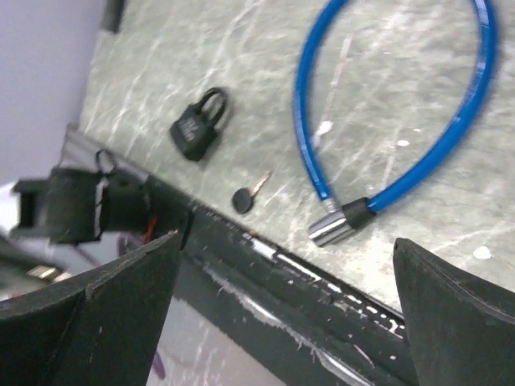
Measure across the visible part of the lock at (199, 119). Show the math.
Physical size ~ 4.9 cm
Opposite edges: (185, 110), (218, 132)
Size in the image = sqrt((218 - 185)**2 + (132 - 110)**2) = 40 px
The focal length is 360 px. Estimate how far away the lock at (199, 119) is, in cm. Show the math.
Depth = focal length * physical size / size in the image = 360 * 4.9 / 40 = 44.1 cm
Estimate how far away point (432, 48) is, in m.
0.293
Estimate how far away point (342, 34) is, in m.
0.342
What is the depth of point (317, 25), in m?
0.347
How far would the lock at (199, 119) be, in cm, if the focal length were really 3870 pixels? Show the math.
Depth = focal length * physical size / size in the image = 3870 * 4.9 / 40 = 474.1 cm
